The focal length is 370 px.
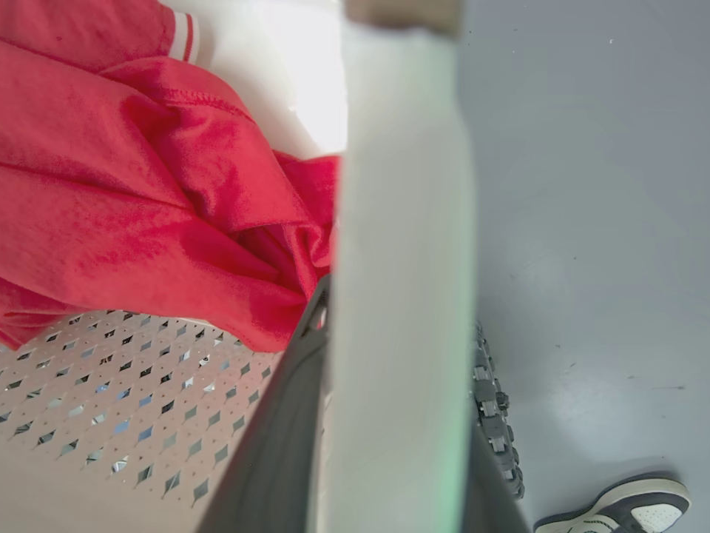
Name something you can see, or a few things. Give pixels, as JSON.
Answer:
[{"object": "white handle", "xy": [394, 258]}]

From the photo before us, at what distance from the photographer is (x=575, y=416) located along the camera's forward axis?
0.506 metres

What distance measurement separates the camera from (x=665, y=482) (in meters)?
0.513

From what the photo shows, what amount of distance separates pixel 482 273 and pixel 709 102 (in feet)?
0.909

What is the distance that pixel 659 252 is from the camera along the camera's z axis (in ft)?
1.313

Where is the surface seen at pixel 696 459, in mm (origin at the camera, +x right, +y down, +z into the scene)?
(487, 275, 497)

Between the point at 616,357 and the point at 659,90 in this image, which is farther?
the point at 616,357

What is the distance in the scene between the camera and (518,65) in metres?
0.361

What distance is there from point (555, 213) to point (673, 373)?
10.69 inches

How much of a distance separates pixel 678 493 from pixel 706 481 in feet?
0.163

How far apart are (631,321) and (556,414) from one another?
0.553ft

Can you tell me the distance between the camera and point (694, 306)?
16.33 inches

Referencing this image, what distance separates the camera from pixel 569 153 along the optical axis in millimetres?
382

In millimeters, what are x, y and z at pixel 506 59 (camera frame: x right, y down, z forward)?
(153, -208, 361)

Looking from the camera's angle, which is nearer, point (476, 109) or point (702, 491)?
point (476, 109)

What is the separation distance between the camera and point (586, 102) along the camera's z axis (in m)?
0.362

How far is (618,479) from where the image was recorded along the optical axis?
53.7 cm
